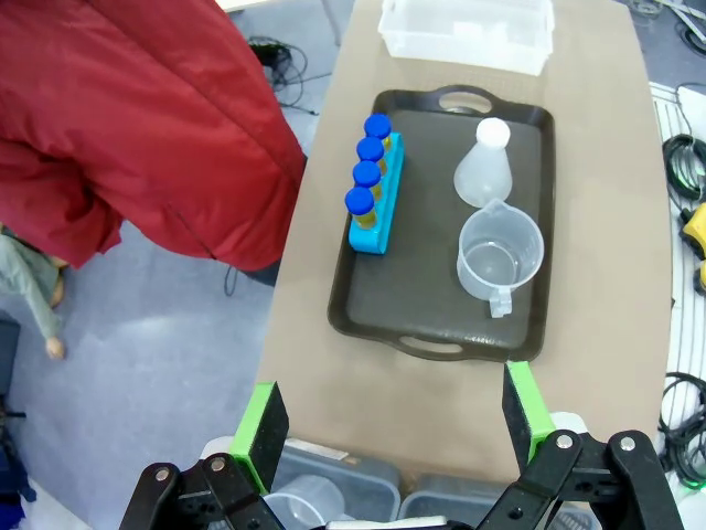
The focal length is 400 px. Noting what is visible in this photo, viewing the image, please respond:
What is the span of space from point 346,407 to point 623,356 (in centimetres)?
39.8

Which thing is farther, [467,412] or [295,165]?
[295,165]

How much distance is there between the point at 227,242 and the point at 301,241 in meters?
0.167

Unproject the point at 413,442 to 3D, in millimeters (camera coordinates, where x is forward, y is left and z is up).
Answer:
(499, -77, -228)

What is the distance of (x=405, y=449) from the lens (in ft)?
1.636

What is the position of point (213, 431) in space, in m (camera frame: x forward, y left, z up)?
(1.514, 0.595, -0.667)

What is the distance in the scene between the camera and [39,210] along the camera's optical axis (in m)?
0.384

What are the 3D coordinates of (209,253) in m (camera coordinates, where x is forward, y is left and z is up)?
(0.691, 0.265, 0.032)

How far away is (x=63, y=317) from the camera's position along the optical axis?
1846 mm

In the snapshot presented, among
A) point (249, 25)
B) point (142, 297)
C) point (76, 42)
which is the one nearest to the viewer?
point (76, 42)

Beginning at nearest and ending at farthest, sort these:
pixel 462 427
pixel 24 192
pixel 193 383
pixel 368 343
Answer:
1. pixel 24 192
2. pixel 462 427
3. pixel 368 343
4. pixel 193 383

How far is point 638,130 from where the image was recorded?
0.531m

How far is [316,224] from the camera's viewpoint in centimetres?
60.0

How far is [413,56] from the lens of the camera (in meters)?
0.633

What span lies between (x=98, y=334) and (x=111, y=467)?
690mm

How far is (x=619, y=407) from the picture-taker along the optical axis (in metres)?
0.449

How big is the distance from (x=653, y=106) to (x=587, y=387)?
509mm

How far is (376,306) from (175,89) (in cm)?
39.0

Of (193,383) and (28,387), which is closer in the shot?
(193,383)

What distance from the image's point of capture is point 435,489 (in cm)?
38.2

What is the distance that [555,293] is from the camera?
508 mm

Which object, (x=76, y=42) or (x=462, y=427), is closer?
(x=76, y=42)

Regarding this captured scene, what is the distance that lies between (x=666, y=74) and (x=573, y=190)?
1.766 m
